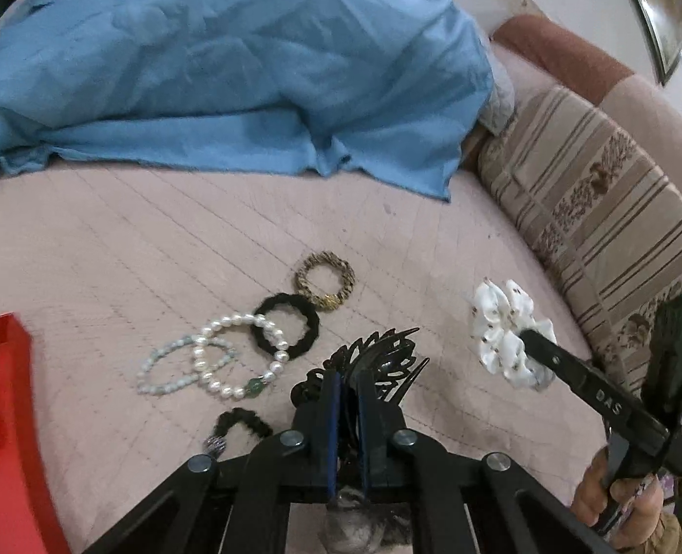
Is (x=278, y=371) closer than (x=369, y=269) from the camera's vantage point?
Yes

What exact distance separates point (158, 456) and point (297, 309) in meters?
0.163

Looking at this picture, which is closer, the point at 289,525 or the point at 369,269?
the point at 289,525

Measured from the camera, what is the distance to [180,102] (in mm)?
288

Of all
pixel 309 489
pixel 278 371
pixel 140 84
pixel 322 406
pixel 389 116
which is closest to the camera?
pixel 309 489

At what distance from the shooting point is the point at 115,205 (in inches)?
9.35

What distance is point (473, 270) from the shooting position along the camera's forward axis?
388mm

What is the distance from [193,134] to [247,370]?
29.5cm

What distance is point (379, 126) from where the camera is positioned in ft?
1.469

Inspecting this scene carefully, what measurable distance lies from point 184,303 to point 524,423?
1.187ft

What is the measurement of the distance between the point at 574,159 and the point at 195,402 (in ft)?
2.191

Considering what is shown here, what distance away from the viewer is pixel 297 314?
0.820ft

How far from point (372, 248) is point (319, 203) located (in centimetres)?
8.3

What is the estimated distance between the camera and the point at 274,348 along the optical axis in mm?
220

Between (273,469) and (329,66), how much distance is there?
1.364 ft

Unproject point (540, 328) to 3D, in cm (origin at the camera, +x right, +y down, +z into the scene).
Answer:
(16.4, 4.0, 20.4)

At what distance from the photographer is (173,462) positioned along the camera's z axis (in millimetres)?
143

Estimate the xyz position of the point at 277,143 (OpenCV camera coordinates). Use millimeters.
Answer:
(-88, -186, 378)

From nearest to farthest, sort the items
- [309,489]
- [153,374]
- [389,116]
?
1. [309,489]
2. [153,374]
3. [389,116]

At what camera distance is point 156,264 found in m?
0.222

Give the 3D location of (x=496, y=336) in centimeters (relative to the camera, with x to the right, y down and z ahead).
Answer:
(12.5, 4.6, 21.4)

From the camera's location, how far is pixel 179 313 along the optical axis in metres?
0.208
